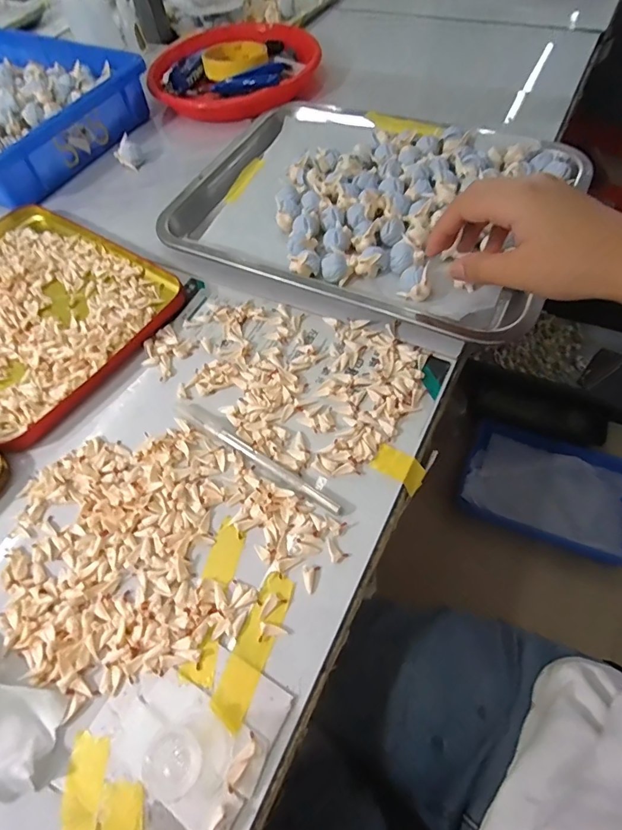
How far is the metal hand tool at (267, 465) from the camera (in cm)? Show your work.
Edges: (179, 403), (342, 512)
Real size parallel to the image plane ≈ 13.7 cm
Size in pixels = sqrt((342 - 179)^2 + (512 - 403)^2) = 196 px
Focal length ≈ 450 px
Distance = focal length * real size / size in pixels = 450 * 13.7 / 196 = 31.5 cm
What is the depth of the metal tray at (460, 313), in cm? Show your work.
Edges: (156, 224), (539, 300)
Real size parallel to the image plane ≈ 37.2 cm
Size in pixels = sqrt((539 - 156)^2 + (300 - 224)^2) = 390 px
Distance = focal length * real size / size in pixels = 450 * 37.2 / 390 = 42.9 cm
